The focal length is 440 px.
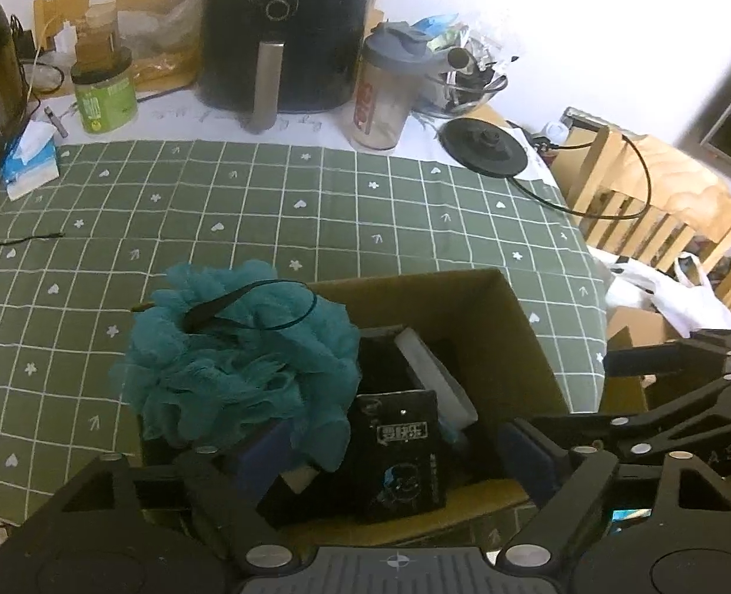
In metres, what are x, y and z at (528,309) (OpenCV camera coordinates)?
(0.190, 0.014, 0.489)

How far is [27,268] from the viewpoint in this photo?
39.9cm

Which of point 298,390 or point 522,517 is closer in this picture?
point 298,390

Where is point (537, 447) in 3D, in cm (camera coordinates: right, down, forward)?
(4.4, 3.9, 10.2)

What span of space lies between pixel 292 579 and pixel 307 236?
0.452 metres

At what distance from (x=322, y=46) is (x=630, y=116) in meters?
0.853

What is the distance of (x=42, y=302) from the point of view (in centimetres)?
38.1

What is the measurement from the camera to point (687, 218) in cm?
63.8

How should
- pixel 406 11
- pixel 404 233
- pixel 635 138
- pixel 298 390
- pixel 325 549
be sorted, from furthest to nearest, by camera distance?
pixel 406 11 > pixel 635 138 > pixel 404 233 > pixel 298 390 > pixel 325 549

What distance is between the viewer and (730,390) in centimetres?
12.5

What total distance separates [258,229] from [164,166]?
176 millimetres

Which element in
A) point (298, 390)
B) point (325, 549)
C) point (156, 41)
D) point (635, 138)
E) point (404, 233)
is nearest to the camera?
point (325, 549)

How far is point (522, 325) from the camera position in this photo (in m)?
0.279

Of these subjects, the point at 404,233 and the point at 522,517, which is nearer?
the point at 522,517

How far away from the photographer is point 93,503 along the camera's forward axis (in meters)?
0.072

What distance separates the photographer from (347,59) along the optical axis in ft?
1.848

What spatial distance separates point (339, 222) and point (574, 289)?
311mm

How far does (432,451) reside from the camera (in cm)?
23.0

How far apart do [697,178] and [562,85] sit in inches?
17.05

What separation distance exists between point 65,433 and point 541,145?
2.659 ft

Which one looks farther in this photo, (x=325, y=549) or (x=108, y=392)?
(x=108, y=392)

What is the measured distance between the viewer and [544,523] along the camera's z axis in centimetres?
6.2

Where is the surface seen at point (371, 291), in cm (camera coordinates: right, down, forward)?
(0.4, -0.3, 28.0)
